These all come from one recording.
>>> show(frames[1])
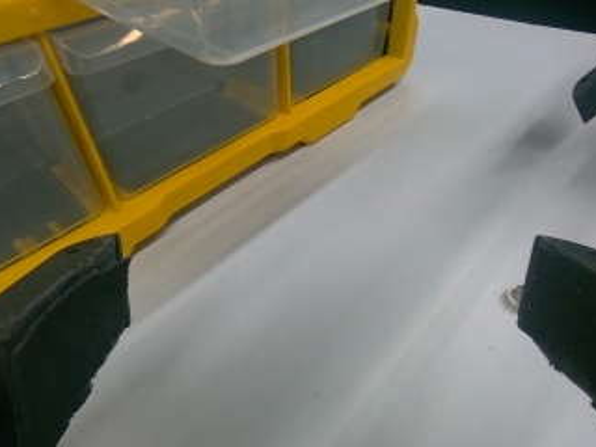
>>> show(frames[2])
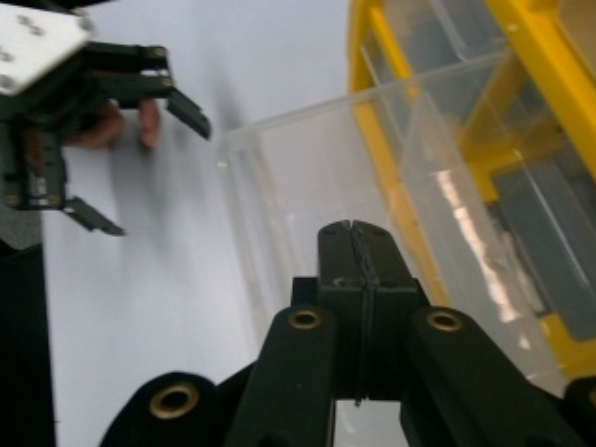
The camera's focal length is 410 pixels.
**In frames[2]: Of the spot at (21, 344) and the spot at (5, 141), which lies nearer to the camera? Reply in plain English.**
The spot at (5, 141).

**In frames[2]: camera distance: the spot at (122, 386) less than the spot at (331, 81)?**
yep

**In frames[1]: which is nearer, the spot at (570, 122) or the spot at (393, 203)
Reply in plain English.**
Closer: the spot at (393, 203)

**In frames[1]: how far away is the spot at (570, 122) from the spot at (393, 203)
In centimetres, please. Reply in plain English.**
Somewhere around 16.1 cm.

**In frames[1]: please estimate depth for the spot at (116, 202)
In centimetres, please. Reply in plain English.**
Maybe 18.8 cm.

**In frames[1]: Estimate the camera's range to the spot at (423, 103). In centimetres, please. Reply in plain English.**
Looks like 31.5 cm.

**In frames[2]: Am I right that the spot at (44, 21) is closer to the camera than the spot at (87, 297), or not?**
yep

